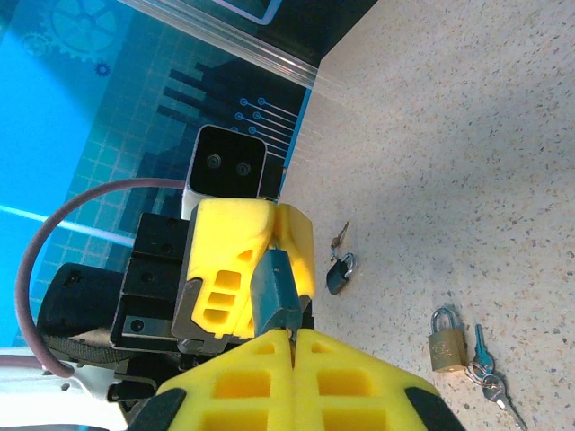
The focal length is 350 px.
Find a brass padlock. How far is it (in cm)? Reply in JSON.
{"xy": [447, 352], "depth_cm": 23.2}
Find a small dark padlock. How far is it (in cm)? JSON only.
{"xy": [340, 273], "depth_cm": 39.5}
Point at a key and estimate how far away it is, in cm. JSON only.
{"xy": [494, 386], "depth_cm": 20.4}
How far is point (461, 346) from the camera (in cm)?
22.9
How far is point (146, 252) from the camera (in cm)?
17.7
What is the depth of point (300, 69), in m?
0.837
